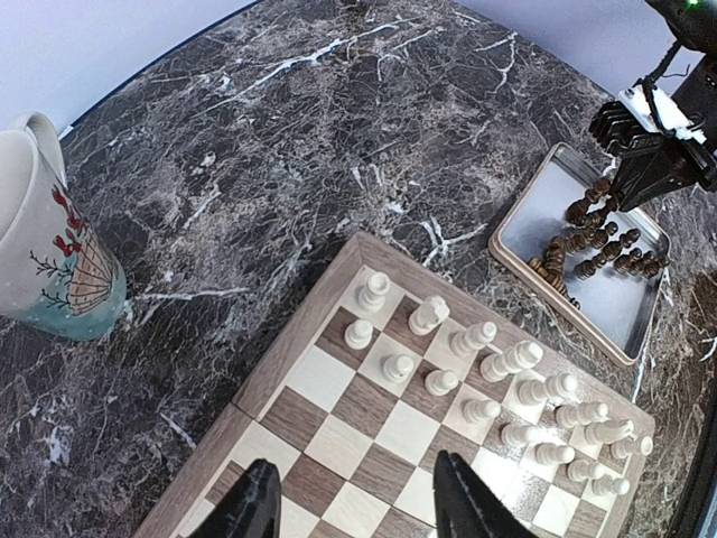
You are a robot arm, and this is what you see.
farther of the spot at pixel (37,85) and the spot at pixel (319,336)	spot at pixel (37,85)
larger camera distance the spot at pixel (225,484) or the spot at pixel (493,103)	spot at pixel (493,103)
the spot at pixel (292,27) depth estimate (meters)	0.399
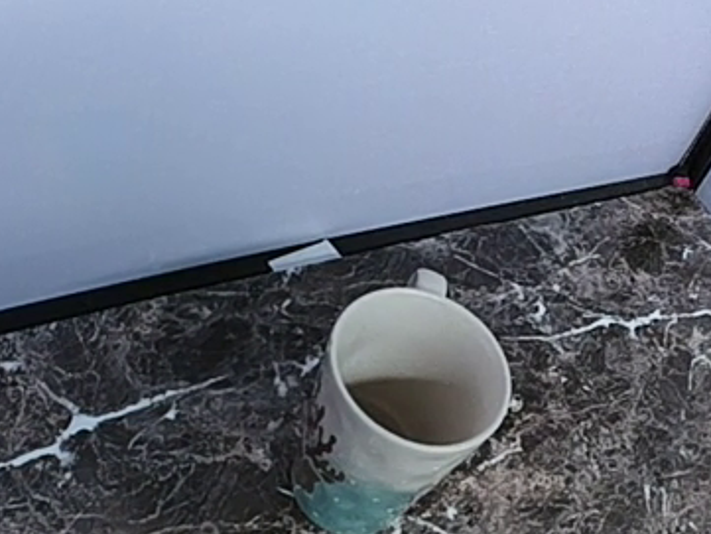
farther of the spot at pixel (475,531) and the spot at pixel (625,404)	spot at pixel (625,404)
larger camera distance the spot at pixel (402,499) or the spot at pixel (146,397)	spot at pixel (146,397)
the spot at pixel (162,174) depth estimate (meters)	0.445
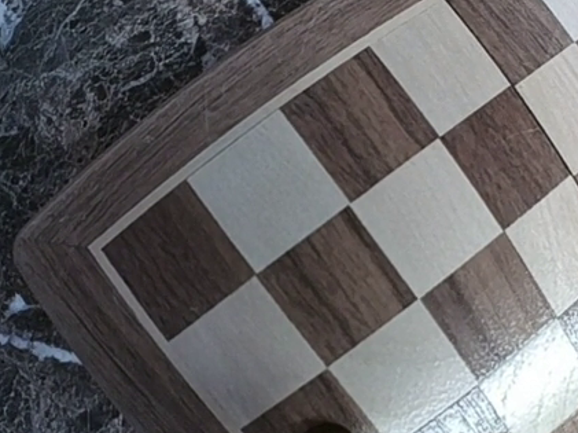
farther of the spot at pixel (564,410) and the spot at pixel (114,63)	spot at pixel (114,63)
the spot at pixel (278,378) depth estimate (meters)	0.119
